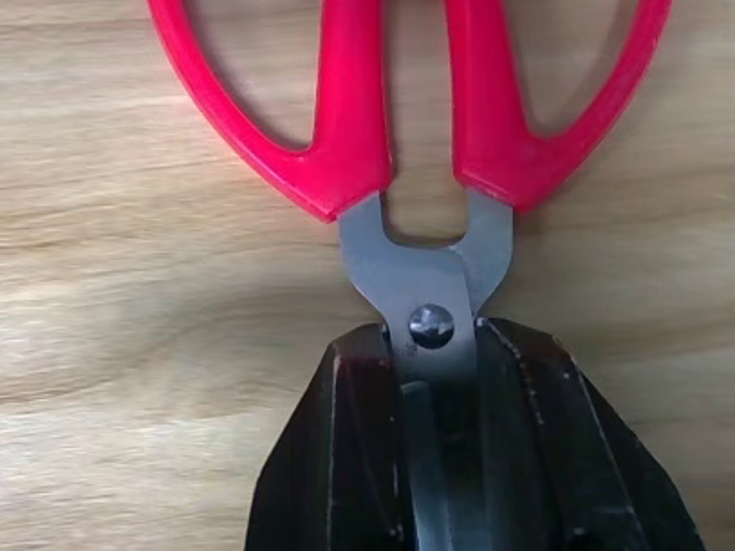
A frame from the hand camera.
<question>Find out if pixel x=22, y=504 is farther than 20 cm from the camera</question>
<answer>no</answer>
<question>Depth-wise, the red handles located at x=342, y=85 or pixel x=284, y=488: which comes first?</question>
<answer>pixel x=284, y=488</answer>
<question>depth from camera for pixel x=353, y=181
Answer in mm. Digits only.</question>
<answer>110</answer>
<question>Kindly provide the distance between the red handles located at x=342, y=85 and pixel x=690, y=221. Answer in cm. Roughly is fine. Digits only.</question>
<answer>6</answer>
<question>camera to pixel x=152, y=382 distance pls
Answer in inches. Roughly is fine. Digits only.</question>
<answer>4</answer>
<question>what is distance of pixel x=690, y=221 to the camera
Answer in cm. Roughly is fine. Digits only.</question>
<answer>11</answer>
